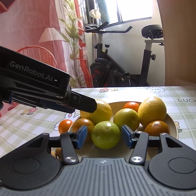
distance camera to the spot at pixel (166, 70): 48 centimetres.
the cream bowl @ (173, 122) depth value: 16 centimetres.
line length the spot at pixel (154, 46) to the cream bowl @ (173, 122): 113 centimetres.
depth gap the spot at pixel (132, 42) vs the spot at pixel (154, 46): 15 centimetres.
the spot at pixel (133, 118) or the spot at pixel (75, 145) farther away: The spot at pixel (133, 118).
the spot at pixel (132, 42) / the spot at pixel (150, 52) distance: 46 centimetres.
